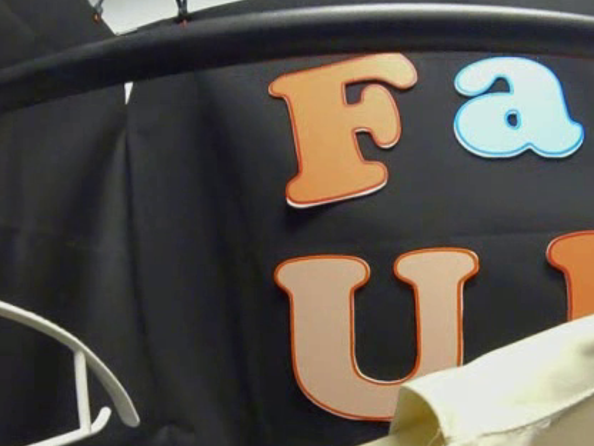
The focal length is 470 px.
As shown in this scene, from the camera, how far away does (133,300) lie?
72.6cm

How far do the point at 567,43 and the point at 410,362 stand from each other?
2.009ft

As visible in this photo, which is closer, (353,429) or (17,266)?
(17,266)

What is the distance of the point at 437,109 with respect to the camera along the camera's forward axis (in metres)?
0.750

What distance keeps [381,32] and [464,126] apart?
660 millimetres

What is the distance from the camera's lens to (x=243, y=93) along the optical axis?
2.836 ft

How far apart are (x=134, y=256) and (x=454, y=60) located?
71.2 cm

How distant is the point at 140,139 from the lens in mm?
855

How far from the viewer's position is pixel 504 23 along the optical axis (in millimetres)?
122

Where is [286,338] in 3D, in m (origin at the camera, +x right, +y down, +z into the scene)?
(-0.017, 0.215, 0.732)

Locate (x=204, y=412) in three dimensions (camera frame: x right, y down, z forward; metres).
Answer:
(-0.161, 0.376, 0.727)

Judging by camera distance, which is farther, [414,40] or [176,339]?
[176,339]

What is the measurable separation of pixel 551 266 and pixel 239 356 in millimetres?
553

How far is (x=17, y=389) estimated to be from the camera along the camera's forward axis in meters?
0.454

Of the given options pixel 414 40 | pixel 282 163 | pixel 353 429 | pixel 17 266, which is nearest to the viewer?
pixel 414 40

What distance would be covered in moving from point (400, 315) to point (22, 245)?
55.8 cm

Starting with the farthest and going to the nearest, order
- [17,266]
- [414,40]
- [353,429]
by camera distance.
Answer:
[353,429], [17,266], [414,40]

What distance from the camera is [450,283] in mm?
652

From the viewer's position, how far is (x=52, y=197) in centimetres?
60.8

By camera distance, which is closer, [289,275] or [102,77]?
[102,77]

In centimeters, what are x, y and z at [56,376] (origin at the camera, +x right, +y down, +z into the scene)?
(-32.9, 23.3, 52.8)

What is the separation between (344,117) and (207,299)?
0.439m

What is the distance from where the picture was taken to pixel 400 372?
0.648 metres
